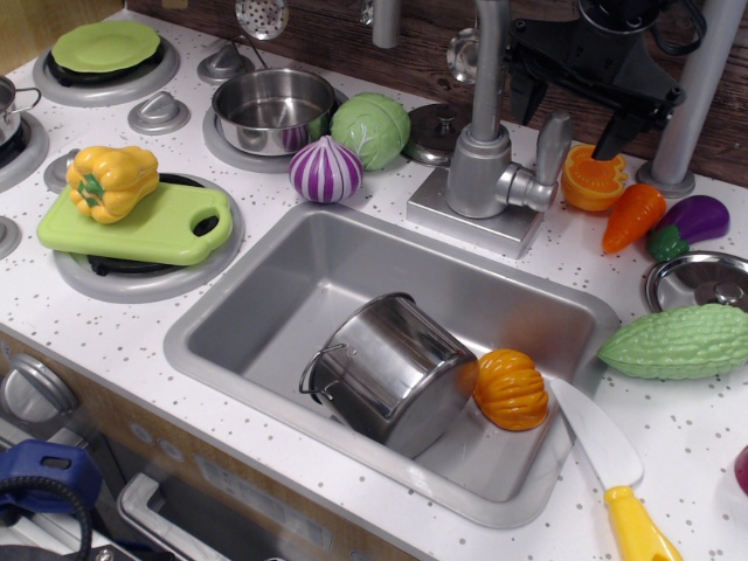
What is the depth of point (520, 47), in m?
0.414
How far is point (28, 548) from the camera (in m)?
0.259
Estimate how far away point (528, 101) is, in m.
0.452
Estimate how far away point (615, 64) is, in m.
0.378
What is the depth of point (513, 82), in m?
0.427
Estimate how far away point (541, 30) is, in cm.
40.4
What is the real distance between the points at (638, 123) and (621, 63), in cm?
3.4
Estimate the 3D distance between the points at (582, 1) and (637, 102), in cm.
7.4
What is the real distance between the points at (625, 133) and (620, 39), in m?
0.068
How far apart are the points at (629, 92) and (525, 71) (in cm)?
6.1
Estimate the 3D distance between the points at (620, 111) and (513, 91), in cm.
6.4
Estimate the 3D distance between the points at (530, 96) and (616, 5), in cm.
10.8
